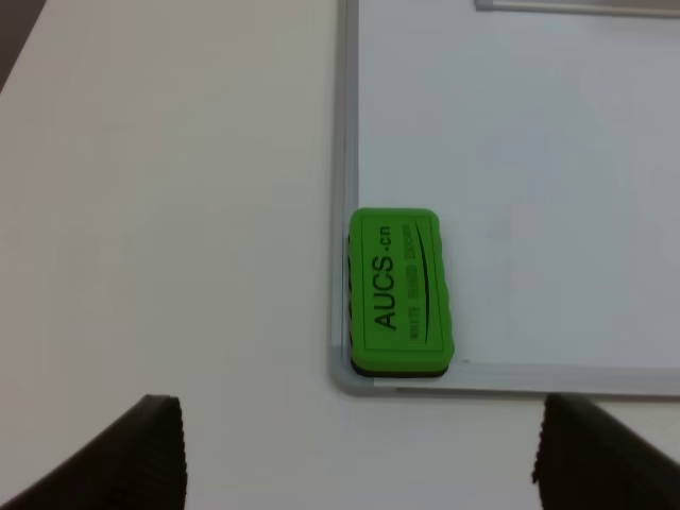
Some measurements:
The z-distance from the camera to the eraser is 15 inches.
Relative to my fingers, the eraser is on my right.
